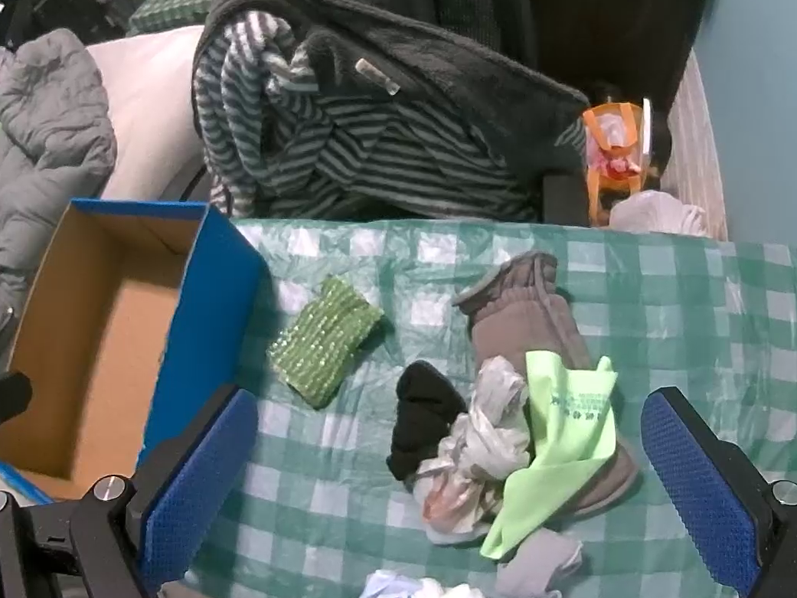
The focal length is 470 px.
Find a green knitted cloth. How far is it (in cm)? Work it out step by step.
Pixel: (326, 339)
Edges: (289, 387), (363, 296)
Size in the image = √((363 - 289)² + (387 - 296)²) = 117 px
Real size ≈ 10.5 cm
Depth = focal length × real size / size in the image = 470 × 10.5 / 117 = 42.2 cm
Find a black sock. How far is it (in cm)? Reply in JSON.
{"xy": [422, 418], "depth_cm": 35.0}
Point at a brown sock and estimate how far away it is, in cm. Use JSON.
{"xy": [529, 311], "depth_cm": 35.6}
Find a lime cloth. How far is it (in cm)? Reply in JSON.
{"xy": [563, 437], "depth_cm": 30.7}
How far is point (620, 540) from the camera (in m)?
0.313
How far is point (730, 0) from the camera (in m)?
0.688
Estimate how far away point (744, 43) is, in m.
0.647
